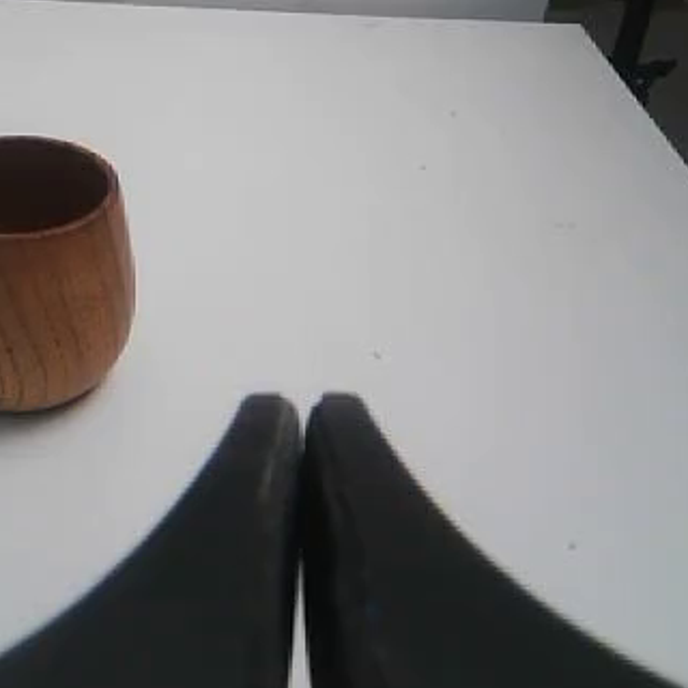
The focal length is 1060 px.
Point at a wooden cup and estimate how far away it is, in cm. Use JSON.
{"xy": [18, 241], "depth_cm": 32.1}
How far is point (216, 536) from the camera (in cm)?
8.7
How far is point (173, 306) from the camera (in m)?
0.428
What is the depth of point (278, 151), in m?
0.544
